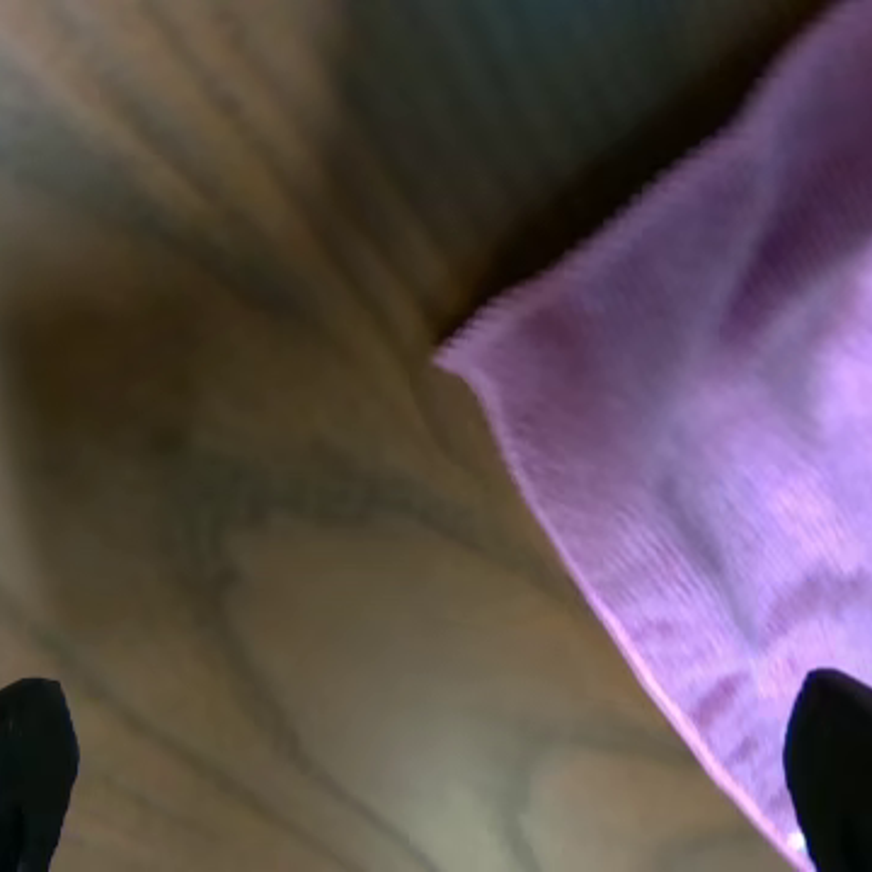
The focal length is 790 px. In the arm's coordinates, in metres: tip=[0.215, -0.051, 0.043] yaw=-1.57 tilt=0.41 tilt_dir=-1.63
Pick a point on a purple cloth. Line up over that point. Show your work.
Purple cloth: at (832, 386)
Where the gripper would land: (289, 495)
Gap right in the picture ≈ 0.124 m
Gap up in the picture ≈ 0.004 m
Picture right, in the arm's axes = (cos(yaw), sin(yaw)) = (cos(-1.57), sin(-1.57)) = (0.001, -1.000)
Picture up, in the arm's axes = (-sin(yaw), cos(yaw)) = (1.000, 0.001)
Move = gap right × picture right + gap up × picture up = 0.124 × (0.001, -1.000) + 0.004 × (1.000, 0.001) = (0.004, -0.124) m
Target = tip + move = (0.215, -0.051) + (0.004, -0.124) = (0.219, -0.175) m
Distance to move = √(0.004² + (-0.124)²) = 0.124 m
Lined up to begin with (within 0.02 m)? 0.124 ≥ 0.02, so no
